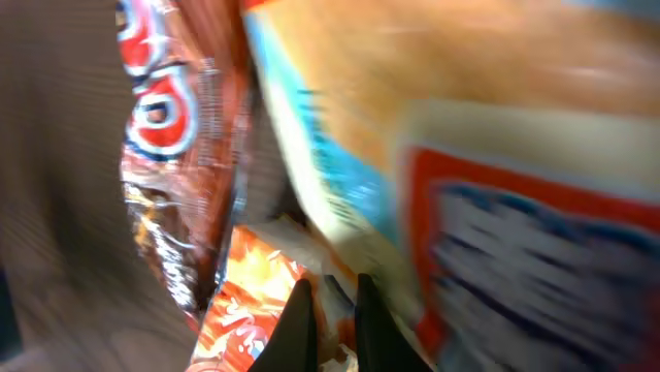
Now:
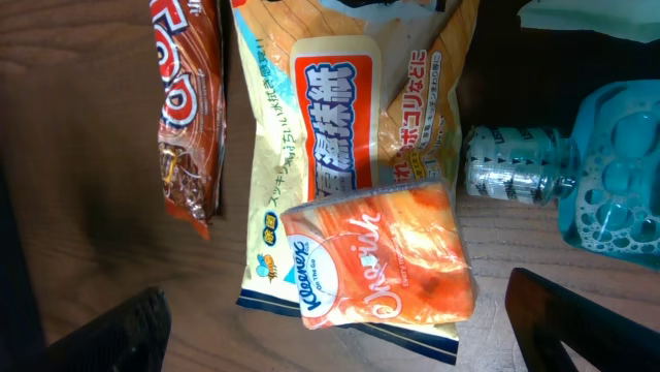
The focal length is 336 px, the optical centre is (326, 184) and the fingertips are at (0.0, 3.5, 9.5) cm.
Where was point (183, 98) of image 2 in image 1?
[169, 111]
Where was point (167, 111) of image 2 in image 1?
[137, 130]
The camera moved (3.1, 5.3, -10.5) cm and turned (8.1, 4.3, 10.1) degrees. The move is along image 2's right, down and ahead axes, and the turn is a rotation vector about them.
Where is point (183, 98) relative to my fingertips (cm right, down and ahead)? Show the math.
In image 1: (169, 111)
Lens distortion: small
With the camera's turn undone = (169, 111) rotated by (-8.1, -4.3, -10.1) degrees = (133, 189)
Parallax in y = 189 − 98 = 91 px
Pixels from centre = 189 − 184 = 5 px
Depth = (focal length × move down − pixels from centre × move ahead) / parallax = (336 × 5.3 − 5 × (-10.5)) / 91 = (1780.8 − (-52.5)) / 91 = 1833.3 / 91 = 20.1 cm
Right of the camera ≈ -8.7 cm
Down from the camera ≈ -5.2 cm
From the fingertips = (right, down, depth) − fingertips = (-8.7, -5.2, 20.1) − (0.0, 3.5, 9.5) = (-8.7, -8.7, 10.6) cm
Would closing now pinch that exact spot? no
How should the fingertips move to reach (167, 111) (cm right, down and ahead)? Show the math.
In image 1: (137, 130)
Lens distortion: small
With the camera's turn undone = (137, 130) rotated by (-8.1, -4.3, -10.1) degrees = (101, 214)
Parallax in y = 214 − 111 = 103 px
Pixels from centre = 214 − 184 = 30 px
Depth = (focal length × move down − pixels from centre × move ahead) / parallax = (336 × 5.3 − 30 × (-10.5)) / 103 = (1780.8 − (-315)) / 103 = 2095.8 / 103 = 20.3 cm
Right of the camera ≈ -9.8 cm
Down from the camera ≈ -4.5 cm
From the fingertips = (right, down, depth) − fingertips = (-9.8, -4.5, 20.3) − (0.0, 3.5, 9.5) = (-9.8, -8.0, 10.8) cm
Would closing now pinch that exact spot? no
